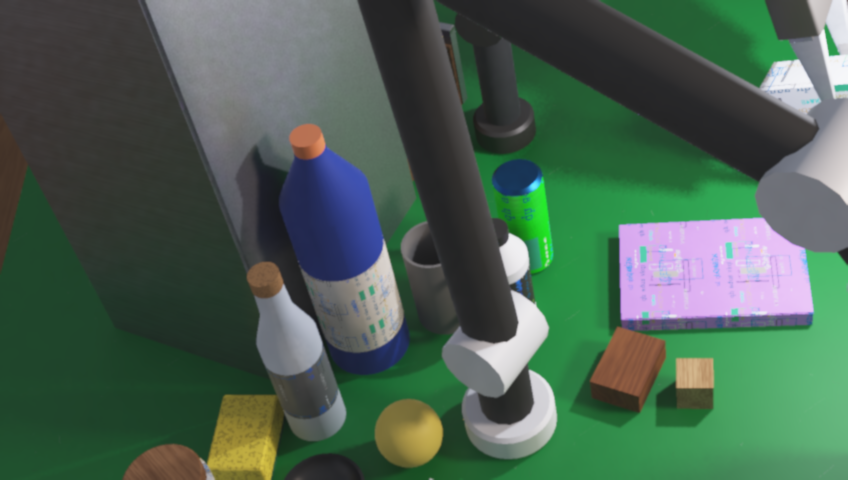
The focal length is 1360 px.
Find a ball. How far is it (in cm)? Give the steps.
Pixel: (408, 433)
Edge pixels: (409, 399), (409, 467)
Size in the image = 467 - 399 = 68 px
Physical size ≈ 6.6 cm
Depth = focal length * physical size / size in the image = 1360 * 6.6 / 68 = 132.0 cm
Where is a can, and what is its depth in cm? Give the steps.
Pixel: (524, 208)
Edge pixels: (502, 219), (547, 213)
Size in the image = sqrt((547 - 502)^2 + (219 - 213)^2) = 45 px
Physical size ≈ 4.9 cm
Depth = focal length * physical size / size in the image = 1360 * 4.9 / 45 = 148.1 cm
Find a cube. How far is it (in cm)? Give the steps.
Pixel: (694, 383)
Edge pixels: (695, 359), (695, 408)
Size in the image = 408 - 359 = 49 px
Physical size ≈ 4.8 cm
Depth = focal length * physical size / size in the image = 1360 * 4.8 / 49 = 133.2 cm
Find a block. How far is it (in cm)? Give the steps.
Pixel: (628, 369)
Edge pixels: (612, 403), (644, 334)
Size in the image = sqrt((644 - 612)^2 + (403 - 334)^2) = 76 px
Physical size ≈ 8.0 cm
Depth = focal length * physical size / size in the image = 1360 * 8.0 / 76 = 143.2 cm
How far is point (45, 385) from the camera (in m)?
1.497
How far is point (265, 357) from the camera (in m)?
1.296
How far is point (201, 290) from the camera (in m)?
1.372
